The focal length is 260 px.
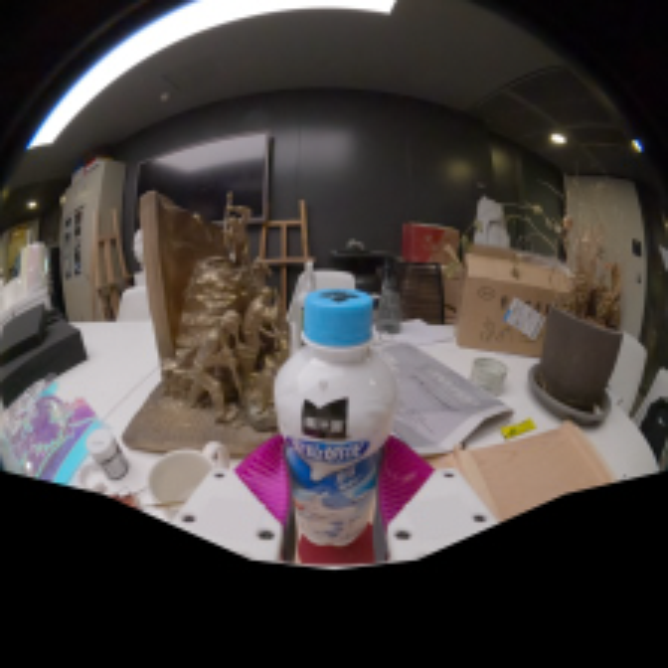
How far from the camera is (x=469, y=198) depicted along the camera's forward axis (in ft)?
6.805

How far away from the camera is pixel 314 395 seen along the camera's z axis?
0.301 ft

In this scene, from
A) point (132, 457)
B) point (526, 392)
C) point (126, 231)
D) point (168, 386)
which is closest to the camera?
point (132, 457)

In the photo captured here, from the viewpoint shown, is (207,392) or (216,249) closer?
(207,392)

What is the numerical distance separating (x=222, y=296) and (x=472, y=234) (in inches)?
90.61

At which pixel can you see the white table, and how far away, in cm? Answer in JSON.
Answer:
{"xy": [544, 413], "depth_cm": 38.4}

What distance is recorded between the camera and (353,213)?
210.5 centimetres

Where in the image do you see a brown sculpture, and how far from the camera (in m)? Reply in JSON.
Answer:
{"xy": [222, 335], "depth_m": 0.337}

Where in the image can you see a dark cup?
[574, 365]

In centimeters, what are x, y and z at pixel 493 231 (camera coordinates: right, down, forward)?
(132.6, -85.2, 176.9)

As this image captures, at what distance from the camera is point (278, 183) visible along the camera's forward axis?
1.991m

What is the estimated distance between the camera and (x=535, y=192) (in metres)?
2.148

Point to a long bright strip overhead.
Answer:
(216, 16)

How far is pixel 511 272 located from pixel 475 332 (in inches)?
8.40

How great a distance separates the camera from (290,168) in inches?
76.95

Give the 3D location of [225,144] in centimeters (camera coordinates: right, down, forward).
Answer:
(-101.9, -173.2, 175.5)

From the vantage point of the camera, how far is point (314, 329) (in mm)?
93

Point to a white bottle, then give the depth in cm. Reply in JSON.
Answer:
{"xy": [332, 433], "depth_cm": 9.2}

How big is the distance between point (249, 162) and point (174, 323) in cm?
211.6

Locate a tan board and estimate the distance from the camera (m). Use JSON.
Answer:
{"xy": [532, 469], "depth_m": 0.258}

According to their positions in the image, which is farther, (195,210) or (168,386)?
(195,210)

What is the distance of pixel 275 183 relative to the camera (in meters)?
1.990

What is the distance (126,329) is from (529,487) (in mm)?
1312
